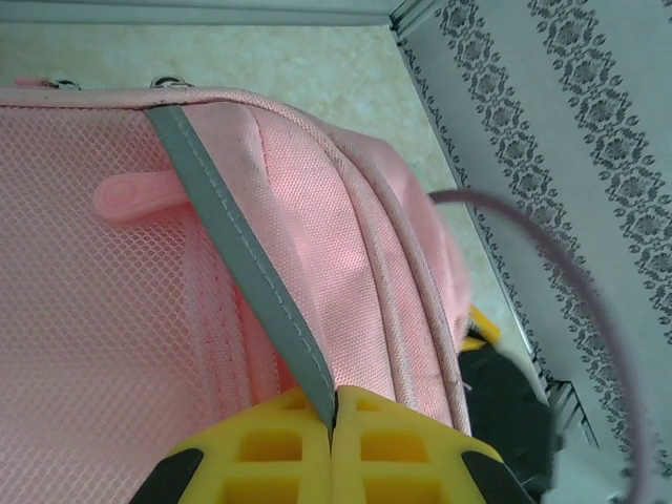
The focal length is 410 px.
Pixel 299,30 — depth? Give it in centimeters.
55.4 centimeters

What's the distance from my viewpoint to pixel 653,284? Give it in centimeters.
61.2 centimeters

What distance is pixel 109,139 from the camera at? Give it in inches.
4.4 inches

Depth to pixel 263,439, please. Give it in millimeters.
72 millimeters

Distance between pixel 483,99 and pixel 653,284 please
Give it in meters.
0.390 meters

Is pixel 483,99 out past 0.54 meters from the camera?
Yep

